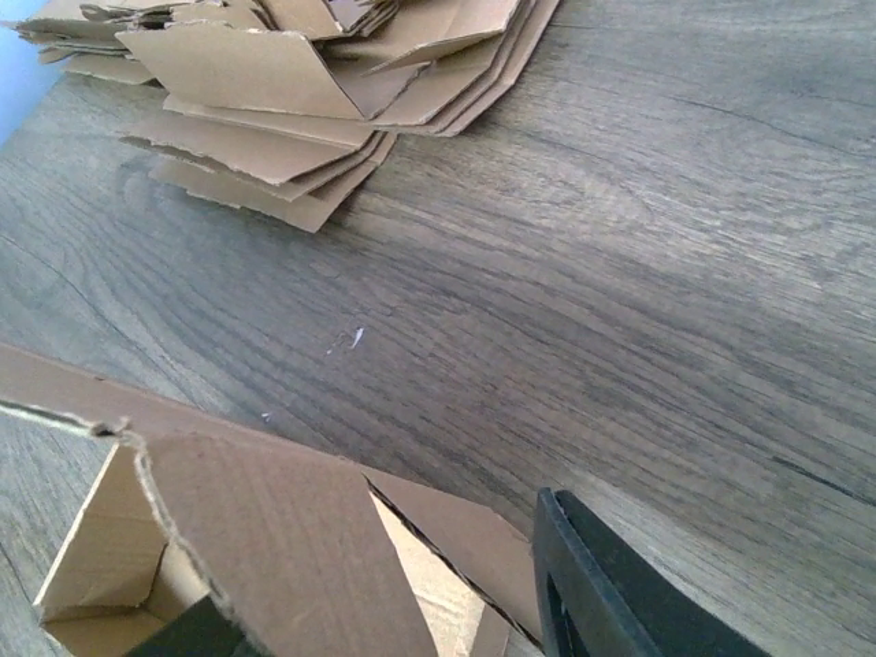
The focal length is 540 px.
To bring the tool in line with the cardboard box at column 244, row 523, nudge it left.
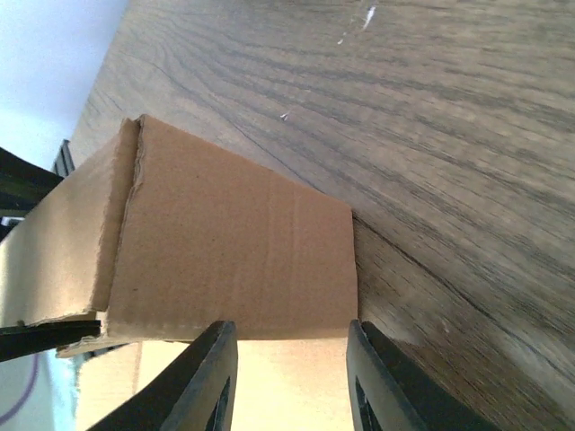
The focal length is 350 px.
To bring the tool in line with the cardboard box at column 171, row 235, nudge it left.
